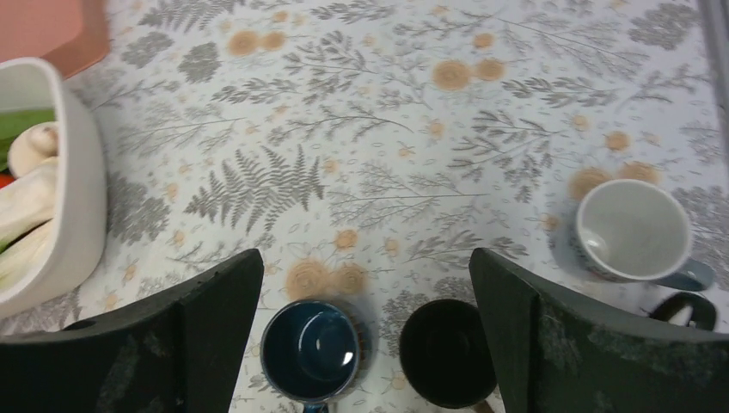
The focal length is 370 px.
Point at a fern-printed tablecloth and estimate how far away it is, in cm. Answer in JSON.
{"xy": [386, 129], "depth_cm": 39.4}
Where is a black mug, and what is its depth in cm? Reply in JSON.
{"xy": [446, 351], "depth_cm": 25.0}
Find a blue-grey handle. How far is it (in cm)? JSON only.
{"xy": [690, 276], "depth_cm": 28.6}
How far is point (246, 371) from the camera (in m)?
0.34
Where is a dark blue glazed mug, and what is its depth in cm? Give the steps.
Position in the image: (309, 349)
Edges: (279, 392), (341, 311)
Size in the image = √((341 − 279)² + (392 − 311)²) = 102 px
True size ≈ 8.7 cm
Distance = focal length × true size / size in the image = 370 × 8.7 / 102 = 31.6 cm
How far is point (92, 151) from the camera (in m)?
0.41
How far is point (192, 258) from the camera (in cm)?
38.4
